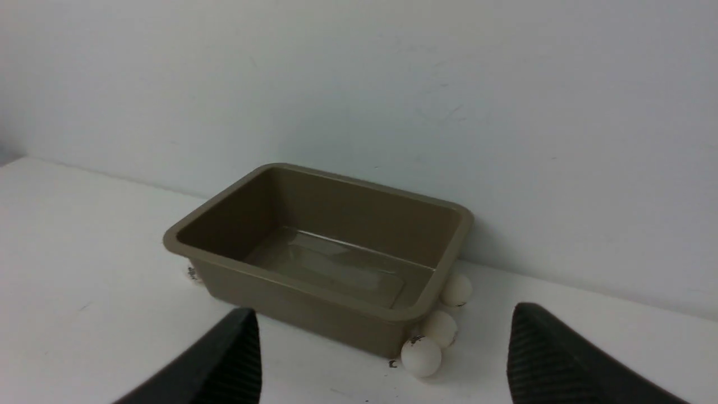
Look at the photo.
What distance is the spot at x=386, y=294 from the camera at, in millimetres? Close to 623 mm.
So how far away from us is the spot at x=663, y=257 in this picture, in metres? 0.597 m, roughly.
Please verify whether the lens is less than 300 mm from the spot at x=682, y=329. no
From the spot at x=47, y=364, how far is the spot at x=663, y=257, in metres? The distance is about 0.684 m.
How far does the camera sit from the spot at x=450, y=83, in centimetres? Looks like 58.2 cm.
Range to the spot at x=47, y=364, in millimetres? 523 mm.
